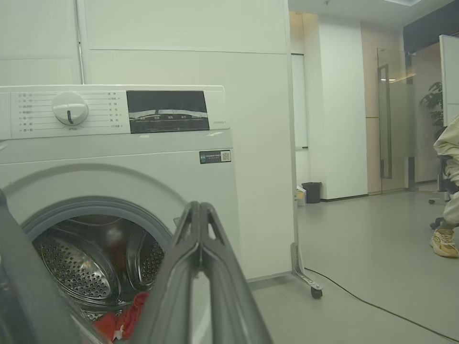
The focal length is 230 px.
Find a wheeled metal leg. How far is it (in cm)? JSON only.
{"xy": [298, 273], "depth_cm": 117.1}
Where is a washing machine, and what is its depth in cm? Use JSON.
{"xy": [98, 155], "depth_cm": 38.8}
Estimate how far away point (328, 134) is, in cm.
295.4
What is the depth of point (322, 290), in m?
1.091
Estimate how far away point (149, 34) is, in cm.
87.6
